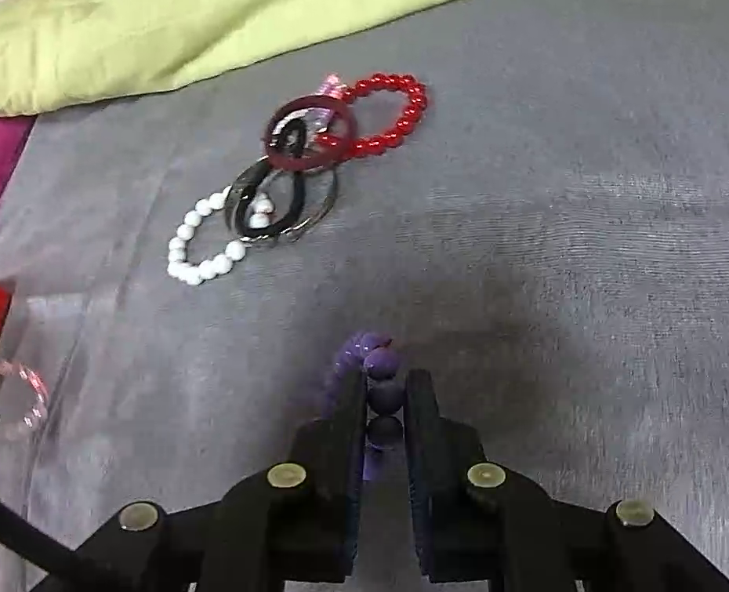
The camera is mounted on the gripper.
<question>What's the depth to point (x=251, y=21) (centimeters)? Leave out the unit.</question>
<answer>33.6</answer>
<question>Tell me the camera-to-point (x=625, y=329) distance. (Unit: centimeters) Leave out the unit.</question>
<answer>14.9</answer>
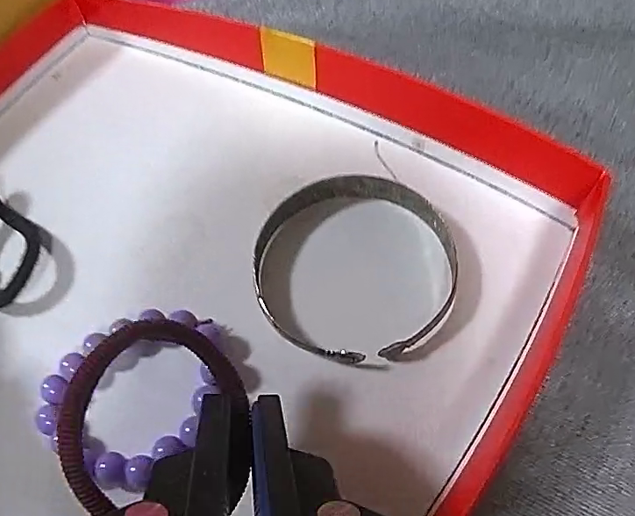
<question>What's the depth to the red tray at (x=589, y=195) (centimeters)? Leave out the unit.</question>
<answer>15.6</answer>
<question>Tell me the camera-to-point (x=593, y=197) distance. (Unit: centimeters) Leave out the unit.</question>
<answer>15.2</answer>
